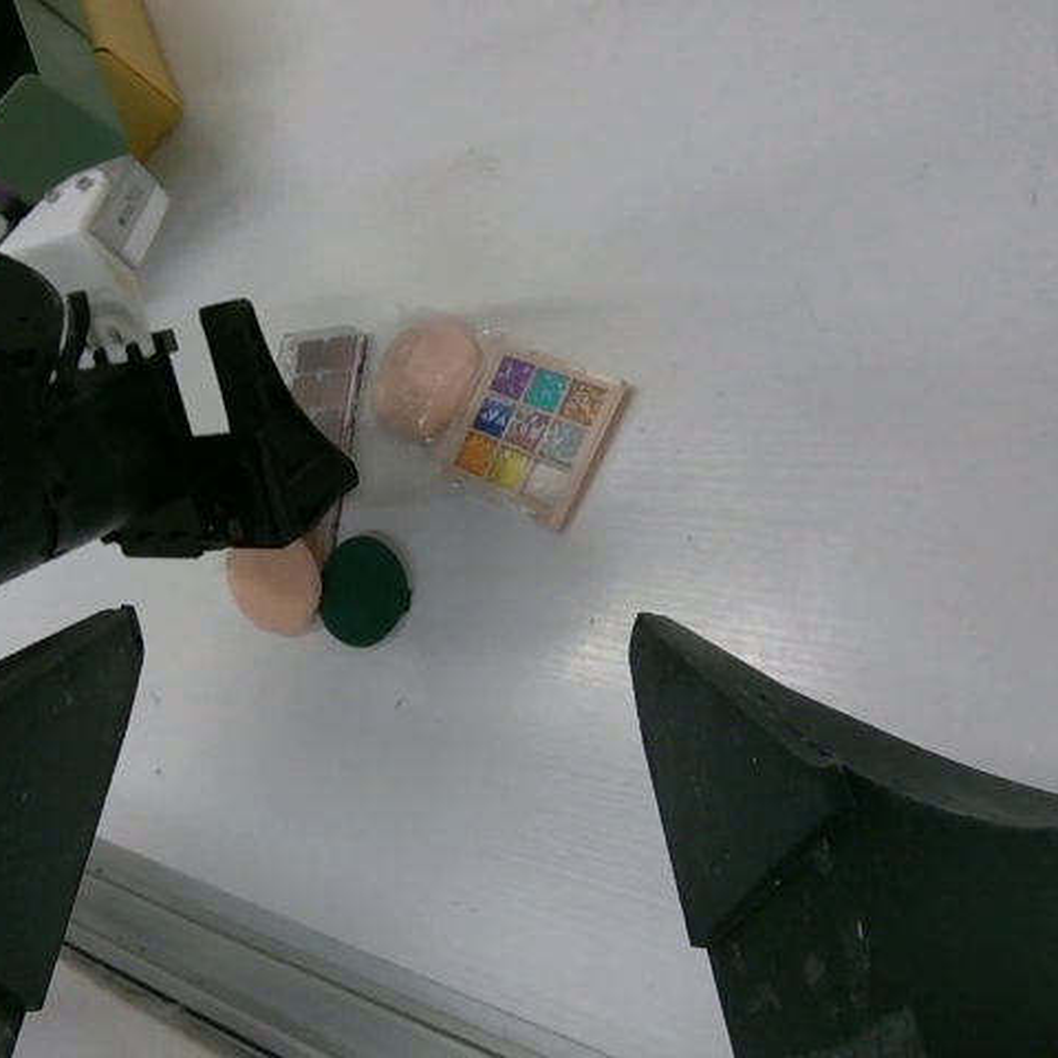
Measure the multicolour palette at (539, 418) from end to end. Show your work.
Real size ~ 6.5 cm
Edges: (500, 497), (566, 365)
Size in the image = sqrt((566 - 500)**2 + (497 - 365)**2) = 148 px
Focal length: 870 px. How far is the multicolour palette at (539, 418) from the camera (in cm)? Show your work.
Distance from the camera = focal length * real size / size in the image = 870 * 6.5 / 148 = 38.2 cm
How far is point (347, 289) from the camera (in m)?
0.469
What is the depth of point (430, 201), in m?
0.450
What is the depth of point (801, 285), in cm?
33.5
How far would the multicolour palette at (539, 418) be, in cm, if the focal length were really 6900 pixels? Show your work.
Distance from the camera = focal length * real size / size in the image = 6900 * 6.5 / 148 = 303.0 cm
